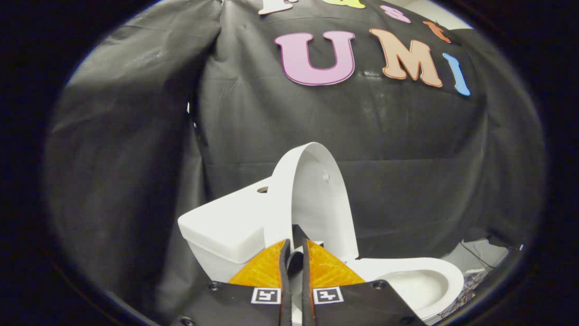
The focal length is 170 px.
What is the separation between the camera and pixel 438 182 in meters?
0.55

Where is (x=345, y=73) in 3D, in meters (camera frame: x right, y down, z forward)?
(0.197, -0.380, 0.523)

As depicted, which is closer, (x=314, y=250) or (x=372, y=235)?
(x=314, y=250)

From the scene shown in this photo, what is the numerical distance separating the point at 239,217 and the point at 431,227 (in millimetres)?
880

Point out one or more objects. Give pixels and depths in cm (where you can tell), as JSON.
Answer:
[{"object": "tank", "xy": [222, 225], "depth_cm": 16.8}, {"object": "black cloth wall", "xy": [117, 162]}]

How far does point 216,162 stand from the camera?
592mm

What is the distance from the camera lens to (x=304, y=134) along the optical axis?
23.07 inches

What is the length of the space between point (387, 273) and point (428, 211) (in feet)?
1.48

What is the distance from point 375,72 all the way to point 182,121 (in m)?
0.71

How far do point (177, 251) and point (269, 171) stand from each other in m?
0.44

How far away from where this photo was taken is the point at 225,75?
0.57 m

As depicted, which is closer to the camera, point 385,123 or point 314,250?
point 314,250

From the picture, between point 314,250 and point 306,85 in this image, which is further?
point 306,85

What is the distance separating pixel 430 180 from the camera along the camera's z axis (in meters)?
0.55

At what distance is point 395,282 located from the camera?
29.6 cm

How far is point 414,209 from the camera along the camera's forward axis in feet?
1.88

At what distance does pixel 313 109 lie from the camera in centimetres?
57.1

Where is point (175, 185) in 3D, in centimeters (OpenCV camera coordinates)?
(-34.9, 7.0, 44.1)
